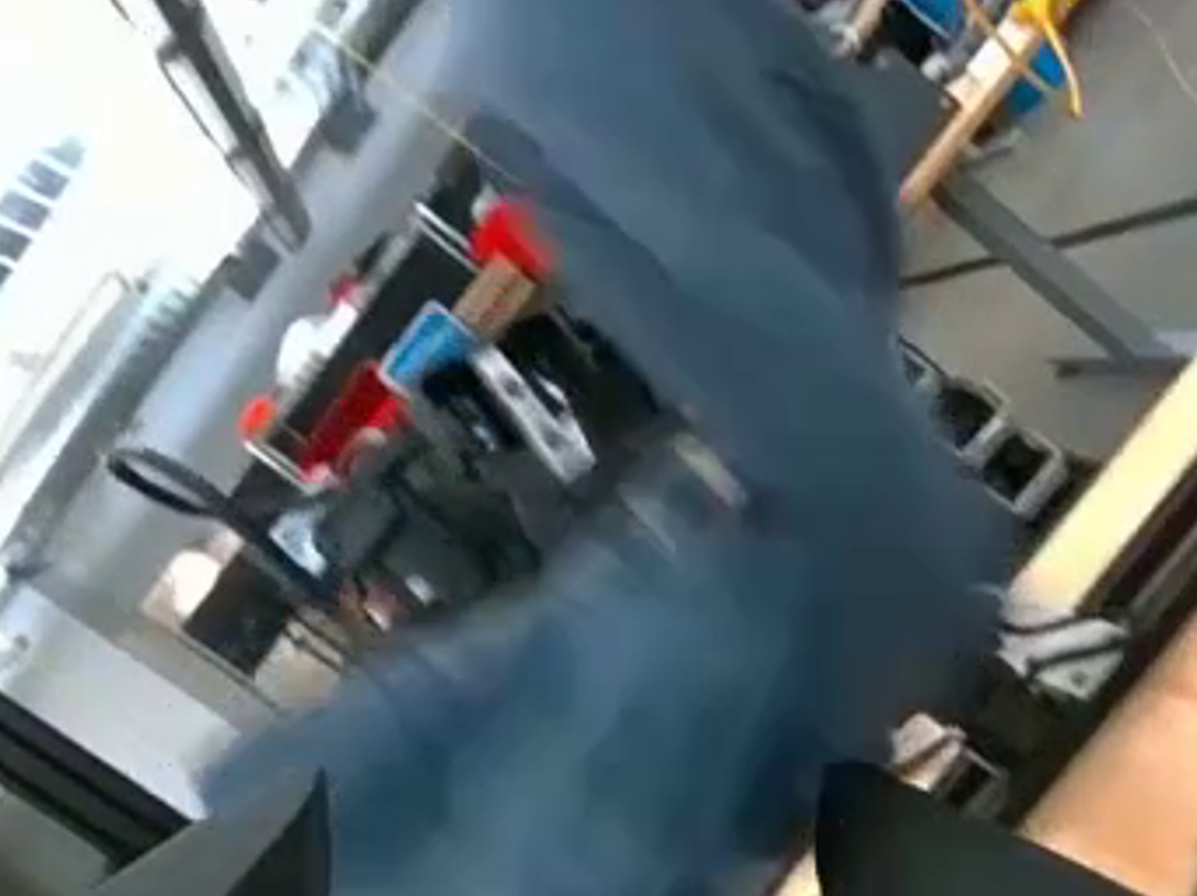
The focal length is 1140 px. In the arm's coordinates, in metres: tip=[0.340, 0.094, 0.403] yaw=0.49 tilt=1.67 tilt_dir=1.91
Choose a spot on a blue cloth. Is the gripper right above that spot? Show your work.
Blue cloth: pixel (698, 645)
Where the gripper would land: (620, 844)
Error right in the image ≈ 0.020 m
Error up in the image ≈ 0.002 m
Image right, in the arm's axes = (cos(yaw), sin(yaw)) = (cos(0.49), sin(0.49)) = (0.882, 0.471)
Image up, in the arm's axes = (-sin(yaw), cos(yaw)) = (-0.471, 0.882)
Move = error right × image right + error up × image up = 0.020 × (0.882, 0.471) + 0.002 × (-0.471, 0.882) = (0.017, 0.011) m
New position = tip + move = (0.340, 0.094) + (0.017, 0.011) = (0.357, 0.105) m
Length of the move = √(0.017² + 0.011²) = 0.02025 m
Lined up (within 0.02 m)? 0.02025 ≥ 0.02, so no
